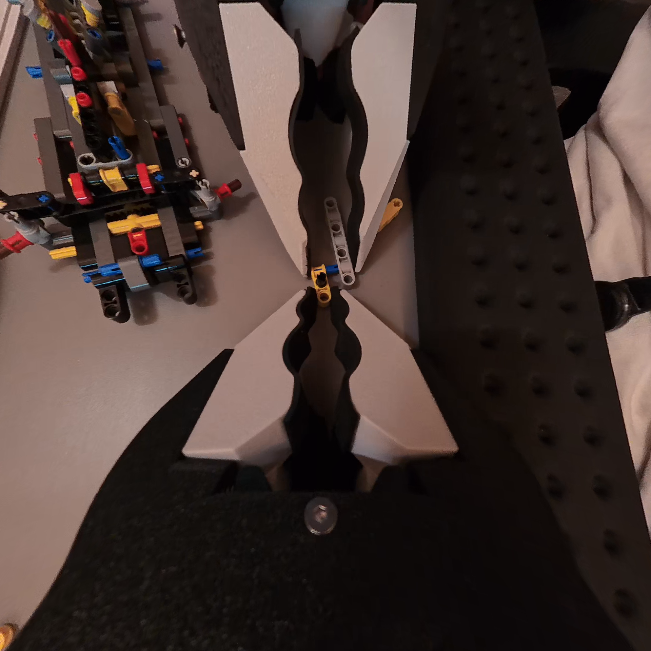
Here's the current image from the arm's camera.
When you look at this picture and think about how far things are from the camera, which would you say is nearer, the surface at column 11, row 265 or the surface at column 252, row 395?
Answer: the surface at column 252, row 395
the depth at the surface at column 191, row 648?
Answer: about 37 mm
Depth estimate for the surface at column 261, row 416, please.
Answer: about 72 mm
